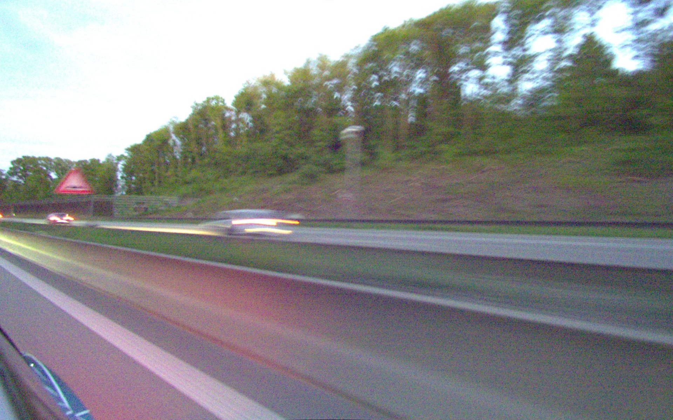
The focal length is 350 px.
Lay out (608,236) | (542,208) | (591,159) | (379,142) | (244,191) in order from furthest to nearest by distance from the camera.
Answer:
(244,191) > (379,142) > (591,159) > (542,208) > (608,236)

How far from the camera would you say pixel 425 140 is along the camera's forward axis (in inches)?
1989

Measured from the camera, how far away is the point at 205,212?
60793 millimetres

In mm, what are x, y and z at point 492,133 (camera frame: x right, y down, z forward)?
(21356, -9708, 46273)

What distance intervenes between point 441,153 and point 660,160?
22.2 metres

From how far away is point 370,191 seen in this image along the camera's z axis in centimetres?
4574

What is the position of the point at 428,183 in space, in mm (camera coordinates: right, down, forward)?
(11507, -2899, 41613)

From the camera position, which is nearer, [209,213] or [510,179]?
[510,179]

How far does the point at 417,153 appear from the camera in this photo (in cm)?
5285

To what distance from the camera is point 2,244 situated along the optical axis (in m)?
15.3

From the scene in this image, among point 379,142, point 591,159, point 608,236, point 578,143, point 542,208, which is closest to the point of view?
point 608,236

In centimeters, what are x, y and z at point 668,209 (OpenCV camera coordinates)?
(2282, 5, 2367)

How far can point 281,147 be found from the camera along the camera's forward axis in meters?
68.9

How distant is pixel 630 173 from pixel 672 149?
11.4 feet

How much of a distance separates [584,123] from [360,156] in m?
30.6

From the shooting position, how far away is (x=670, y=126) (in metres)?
37.3

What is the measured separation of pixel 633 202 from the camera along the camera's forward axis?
25797 mm

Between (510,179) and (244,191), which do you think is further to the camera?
(244,191)

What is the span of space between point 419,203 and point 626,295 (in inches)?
1390

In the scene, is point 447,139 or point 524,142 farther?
point 447,139

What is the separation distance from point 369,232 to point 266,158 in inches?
2023

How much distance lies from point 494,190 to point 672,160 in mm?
13731

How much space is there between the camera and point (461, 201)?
35.0 metres
